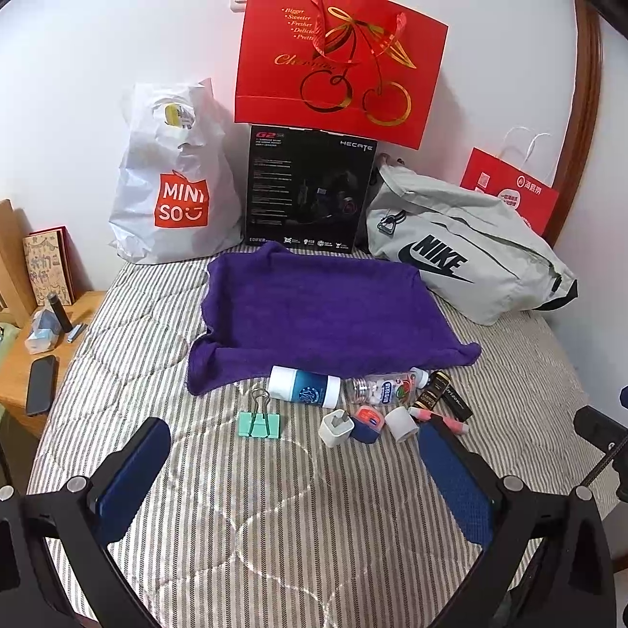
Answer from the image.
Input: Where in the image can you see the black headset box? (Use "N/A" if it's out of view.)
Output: x=309, y=188
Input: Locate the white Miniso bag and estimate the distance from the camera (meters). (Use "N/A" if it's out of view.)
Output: x=175, y=183, 0.37 m
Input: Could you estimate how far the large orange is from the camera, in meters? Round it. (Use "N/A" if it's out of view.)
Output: N/A
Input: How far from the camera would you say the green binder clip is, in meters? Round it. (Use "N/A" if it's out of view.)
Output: 0.30 m
